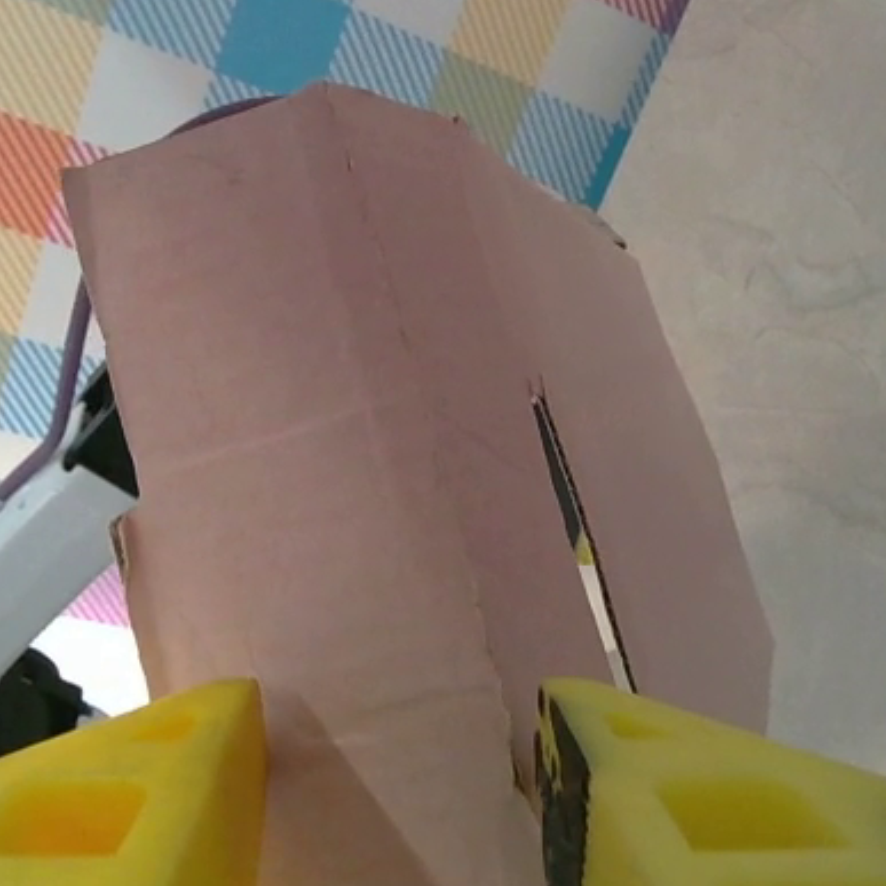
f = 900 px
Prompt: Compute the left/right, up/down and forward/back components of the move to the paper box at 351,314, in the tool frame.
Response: 0.5 centimeters to the left; 3.4 centimeters up; 3.0 centimeters forward

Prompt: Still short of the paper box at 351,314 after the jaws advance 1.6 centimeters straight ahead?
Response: yes

